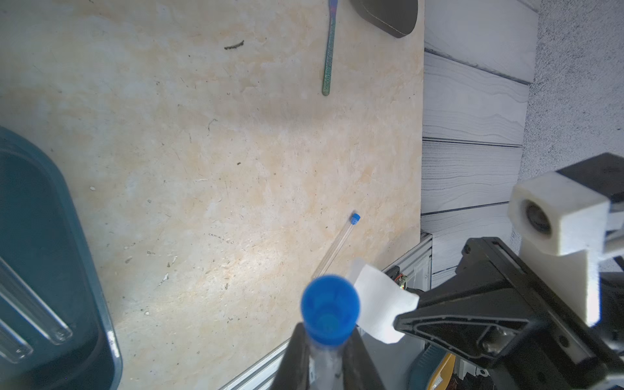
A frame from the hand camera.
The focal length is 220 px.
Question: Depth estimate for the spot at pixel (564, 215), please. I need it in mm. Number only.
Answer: 98

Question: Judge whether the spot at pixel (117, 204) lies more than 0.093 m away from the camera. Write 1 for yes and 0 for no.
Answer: 1

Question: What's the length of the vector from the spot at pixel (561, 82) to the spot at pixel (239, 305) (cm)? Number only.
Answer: 75.3

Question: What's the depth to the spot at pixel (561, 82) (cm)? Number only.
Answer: 45.9

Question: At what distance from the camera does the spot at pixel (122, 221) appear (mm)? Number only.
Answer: 233

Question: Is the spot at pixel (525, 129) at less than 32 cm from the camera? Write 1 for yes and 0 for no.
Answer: 0

